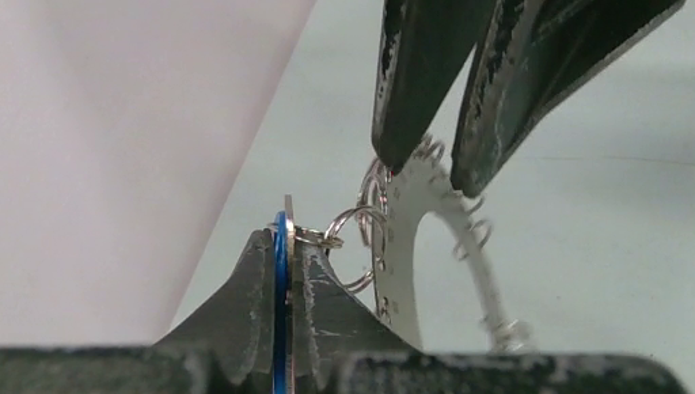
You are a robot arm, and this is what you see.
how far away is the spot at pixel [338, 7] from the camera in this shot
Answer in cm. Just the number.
70.9
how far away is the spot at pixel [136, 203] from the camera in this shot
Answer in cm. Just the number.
64.6
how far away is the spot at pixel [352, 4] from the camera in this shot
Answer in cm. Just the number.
69.7
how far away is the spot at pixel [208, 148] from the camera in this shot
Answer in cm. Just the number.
69.2
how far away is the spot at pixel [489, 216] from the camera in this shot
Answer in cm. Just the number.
48.4
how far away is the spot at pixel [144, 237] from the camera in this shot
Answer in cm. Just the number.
66.1
